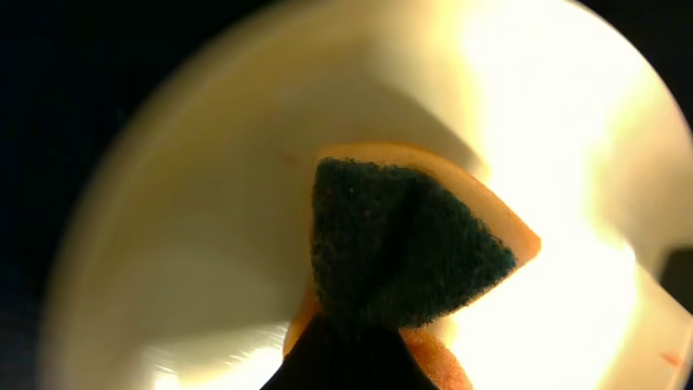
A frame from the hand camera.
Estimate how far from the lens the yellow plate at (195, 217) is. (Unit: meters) 0.087 m
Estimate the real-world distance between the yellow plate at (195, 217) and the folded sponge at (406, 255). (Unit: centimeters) 5.3 cm
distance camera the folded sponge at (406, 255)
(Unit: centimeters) 8.5 cm
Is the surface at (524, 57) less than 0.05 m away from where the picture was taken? no
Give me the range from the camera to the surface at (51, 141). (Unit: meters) 0.078 m
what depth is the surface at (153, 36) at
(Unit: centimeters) 7.9 cm
